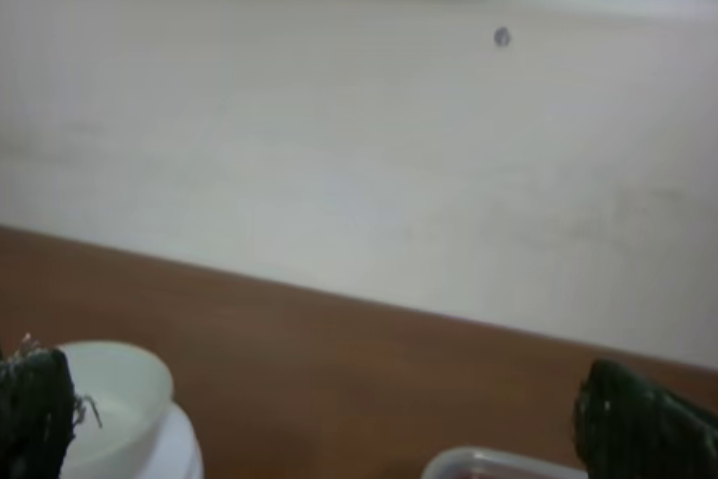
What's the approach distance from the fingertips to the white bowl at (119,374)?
8.4 inches from the fingertips.

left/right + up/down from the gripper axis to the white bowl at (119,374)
You'd move 6.1 inches to the left and 8.2 inches down.

